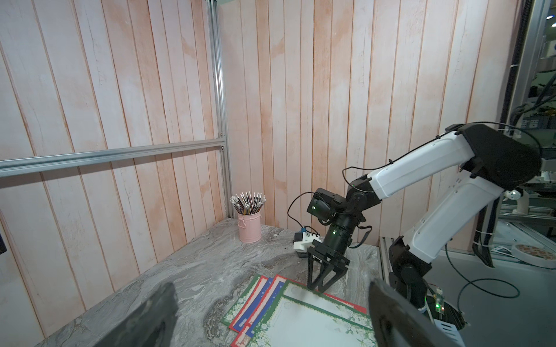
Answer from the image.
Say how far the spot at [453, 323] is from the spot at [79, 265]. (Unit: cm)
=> 90 cm
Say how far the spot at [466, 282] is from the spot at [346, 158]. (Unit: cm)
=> 47 cm
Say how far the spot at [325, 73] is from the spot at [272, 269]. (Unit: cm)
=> 68 cm
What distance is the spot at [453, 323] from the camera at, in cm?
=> 42 cm
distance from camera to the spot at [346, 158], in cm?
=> 76 cm
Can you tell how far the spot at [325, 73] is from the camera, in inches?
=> 29 in
